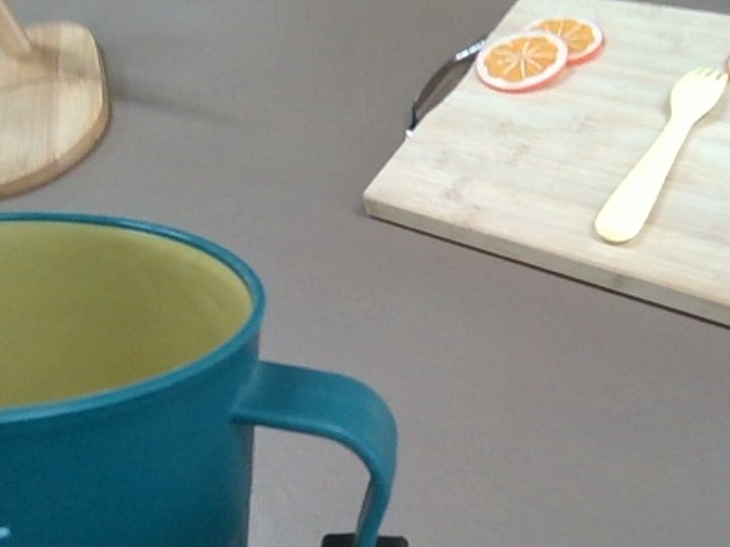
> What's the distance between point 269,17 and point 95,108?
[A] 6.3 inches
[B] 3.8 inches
A
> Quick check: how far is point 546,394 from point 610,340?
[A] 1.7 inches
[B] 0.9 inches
A
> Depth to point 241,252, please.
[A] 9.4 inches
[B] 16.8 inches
B
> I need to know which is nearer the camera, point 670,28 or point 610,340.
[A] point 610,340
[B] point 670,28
A
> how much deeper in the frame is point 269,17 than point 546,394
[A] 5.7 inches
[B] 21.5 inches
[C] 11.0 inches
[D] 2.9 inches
C
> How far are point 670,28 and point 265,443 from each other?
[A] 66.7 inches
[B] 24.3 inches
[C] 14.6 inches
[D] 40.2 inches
C
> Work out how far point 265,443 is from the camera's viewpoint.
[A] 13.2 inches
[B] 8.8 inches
A
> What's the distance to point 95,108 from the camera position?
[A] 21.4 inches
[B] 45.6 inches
A
